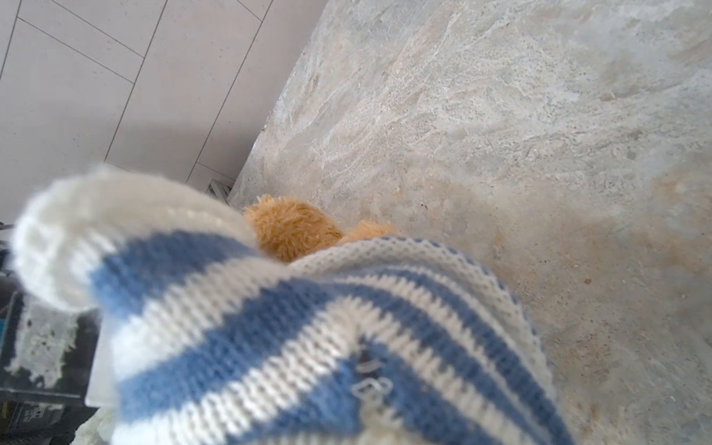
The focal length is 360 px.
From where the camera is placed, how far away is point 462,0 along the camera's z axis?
0.392m

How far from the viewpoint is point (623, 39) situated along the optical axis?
0.279 metres

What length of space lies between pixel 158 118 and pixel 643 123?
609mm

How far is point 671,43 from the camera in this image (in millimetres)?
258

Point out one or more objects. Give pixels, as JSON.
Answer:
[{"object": "bear", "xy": [294, 227]}]

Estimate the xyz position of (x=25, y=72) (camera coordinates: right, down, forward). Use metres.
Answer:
(-0.434, -0.181, 0.488)

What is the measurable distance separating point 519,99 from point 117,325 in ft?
1.075

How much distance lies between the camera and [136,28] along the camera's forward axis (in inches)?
20.84

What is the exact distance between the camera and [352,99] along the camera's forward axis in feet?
1.534

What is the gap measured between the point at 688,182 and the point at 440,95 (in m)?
0.209

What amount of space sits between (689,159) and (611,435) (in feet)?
0.529

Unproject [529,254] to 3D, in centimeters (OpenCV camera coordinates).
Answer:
(12.8, 2.5, 27.0)

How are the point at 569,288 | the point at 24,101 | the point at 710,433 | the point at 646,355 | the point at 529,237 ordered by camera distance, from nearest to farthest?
the point at 710,433 < the point at 646,355 < the point at 569,288 < the point at 529,237 < the point at 24,101

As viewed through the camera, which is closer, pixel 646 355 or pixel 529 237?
pixel 646 355

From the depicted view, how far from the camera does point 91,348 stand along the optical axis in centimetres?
11.1

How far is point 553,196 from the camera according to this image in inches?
10.76

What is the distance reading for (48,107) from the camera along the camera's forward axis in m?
0.514

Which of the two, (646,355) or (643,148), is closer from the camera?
(646,355)
